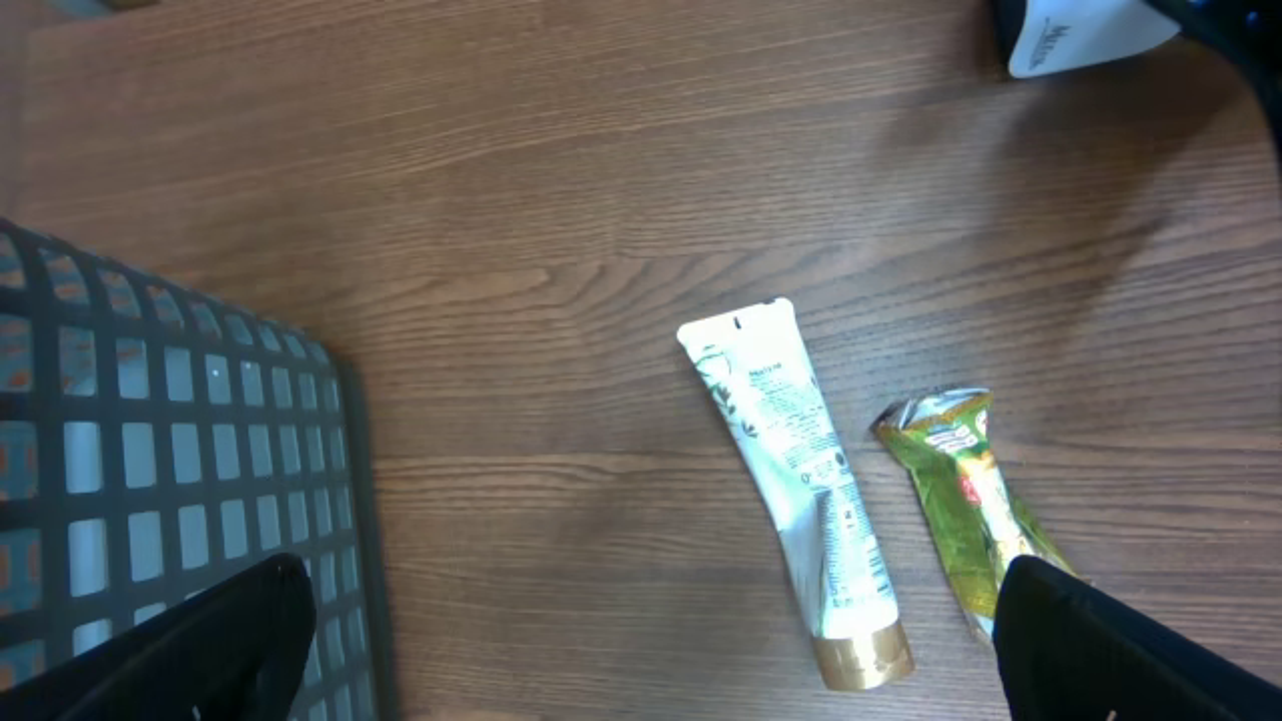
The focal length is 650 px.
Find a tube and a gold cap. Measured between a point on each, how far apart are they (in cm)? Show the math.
Tube: at (746, 347), depth ≈ 37.4 cm
Gold cap: at (866, 661), depth ≈ 32.5 cm
Difference across the image ≈ 16.8 cm
Depth difference = 37.4 − 32.5 = 4.9 cm
Straight-line distance = √(difference across the image² + depth difference²) = √(16.8² + 4.9²) = 17.5 cm
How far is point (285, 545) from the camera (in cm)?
33.2
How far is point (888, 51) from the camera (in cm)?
40.2
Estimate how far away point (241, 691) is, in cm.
8.2
